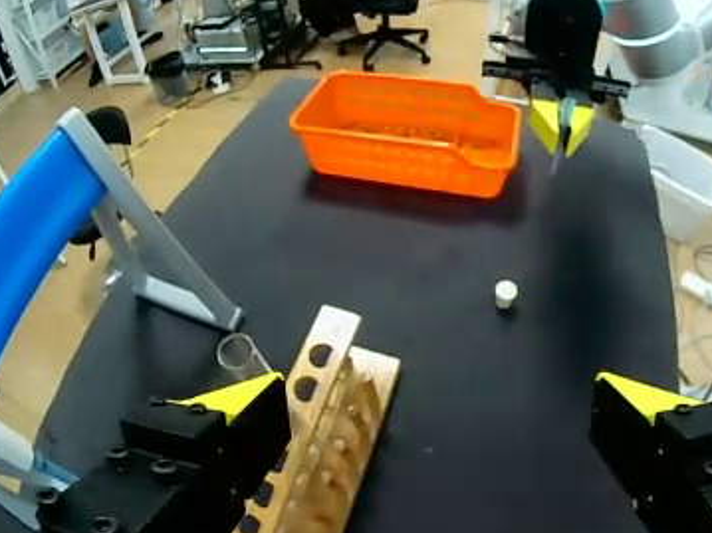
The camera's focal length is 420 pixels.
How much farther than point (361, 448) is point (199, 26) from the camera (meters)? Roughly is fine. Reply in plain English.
Approximately 1.9 m.
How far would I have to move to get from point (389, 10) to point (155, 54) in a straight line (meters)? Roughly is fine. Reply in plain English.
That's roughly 2.3 m.
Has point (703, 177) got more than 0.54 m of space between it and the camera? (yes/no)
yes
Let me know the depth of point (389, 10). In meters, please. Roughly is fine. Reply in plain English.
1.9 m from the camera.
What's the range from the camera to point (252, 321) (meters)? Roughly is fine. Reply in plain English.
Roughly 0.5 m from the viewpoint.
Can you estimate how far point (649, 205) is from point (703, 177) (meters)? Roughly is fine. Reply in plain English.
~1.2 m
